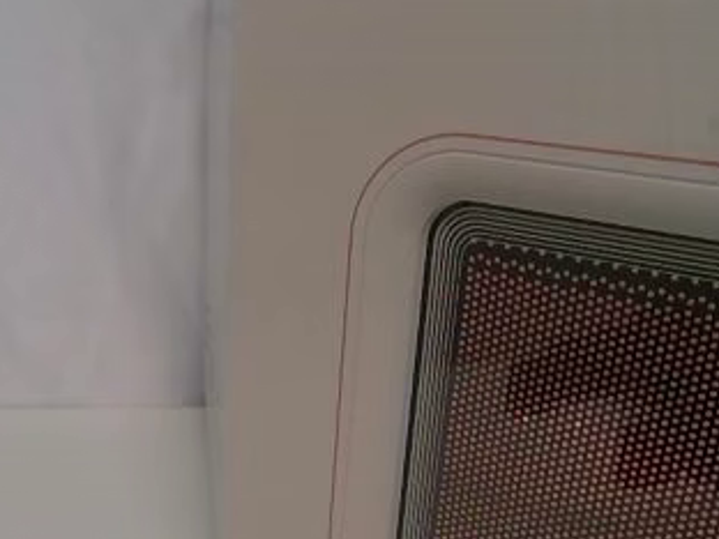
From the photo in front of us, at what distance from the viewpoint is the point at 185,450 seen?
0.51 metres

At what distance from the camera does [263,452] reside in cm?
25.8

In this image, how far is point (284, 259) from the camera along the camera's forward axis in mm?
241

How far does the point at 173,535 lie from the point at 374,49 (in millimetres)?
278

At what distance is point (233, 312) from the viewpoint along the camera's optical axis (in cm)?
24.7

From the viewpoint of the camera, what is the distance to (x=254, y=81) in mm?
229

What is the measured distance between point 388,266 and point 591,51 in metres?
0.07

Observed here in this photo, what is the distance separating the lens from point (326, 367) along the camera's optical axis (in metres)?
0.25

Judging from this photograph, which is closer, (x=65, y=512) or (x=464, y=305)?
(x=464, y=305)

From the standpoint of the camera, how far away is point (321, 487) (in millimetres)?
252

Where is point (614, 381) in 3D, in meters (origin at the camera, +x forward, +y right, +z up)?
(0.208, 0.056, -0.025)

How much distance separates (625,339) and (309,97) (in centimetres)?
9.4

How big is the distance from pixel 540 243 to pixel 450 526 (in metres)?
0.08

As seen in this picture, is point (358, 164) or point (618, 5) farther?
point (358, 164)

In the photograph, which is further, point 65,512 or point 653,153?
point 65,512

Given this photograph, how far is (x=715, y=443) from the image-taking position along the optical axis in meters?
0.20

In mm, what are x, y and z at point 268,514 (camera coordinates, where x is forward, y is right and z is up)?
(261, -27, -72)
